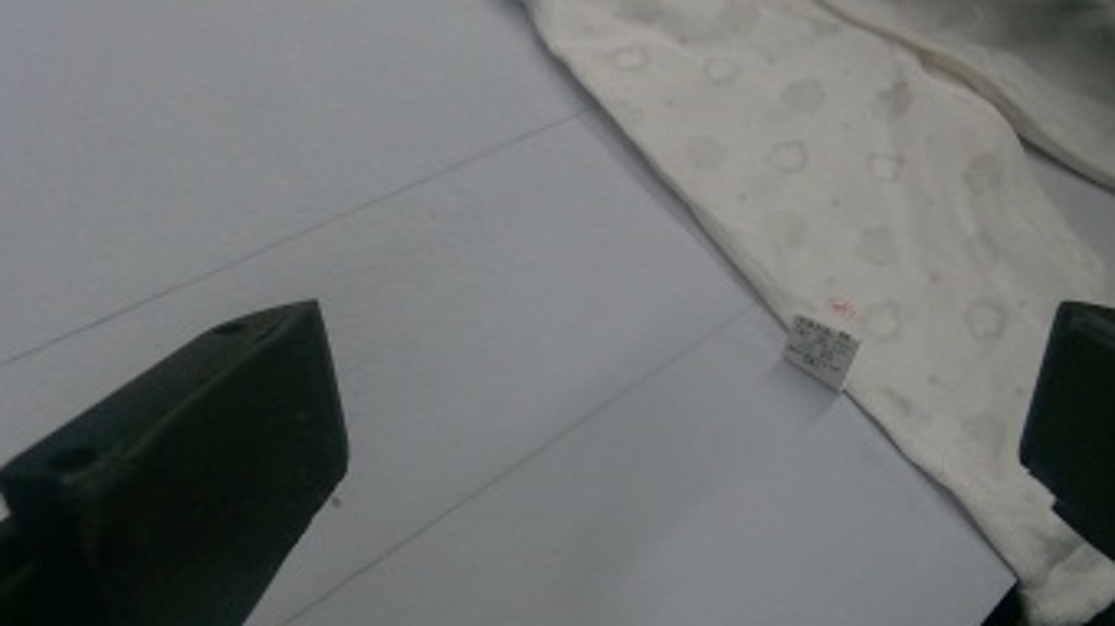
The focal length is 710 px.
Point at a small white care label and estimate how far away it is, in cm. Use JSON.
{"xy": [824, 349], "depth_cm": 20.0}
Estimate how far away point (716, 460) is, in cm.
19.3
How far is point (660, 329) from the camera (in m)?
0.210
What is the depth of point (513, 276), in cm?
20.8
